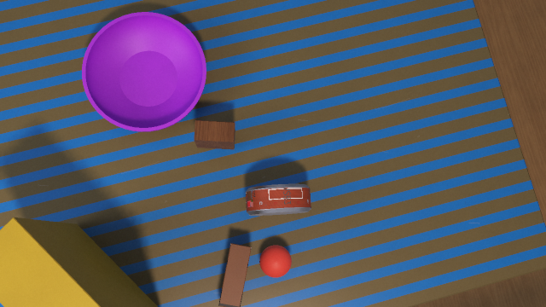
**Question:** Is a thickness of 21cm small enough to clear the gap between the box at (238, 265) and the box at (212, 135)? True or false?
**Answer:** false

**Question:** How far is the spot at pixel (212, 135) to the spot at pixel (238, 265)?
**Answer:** 17cm

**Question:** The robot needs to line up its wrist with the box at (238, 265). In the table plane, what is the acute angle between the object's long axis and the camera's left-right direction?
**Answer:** 80 deg

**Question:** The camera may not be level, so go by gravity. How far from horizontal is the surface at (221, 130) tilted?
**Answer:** 0 deg

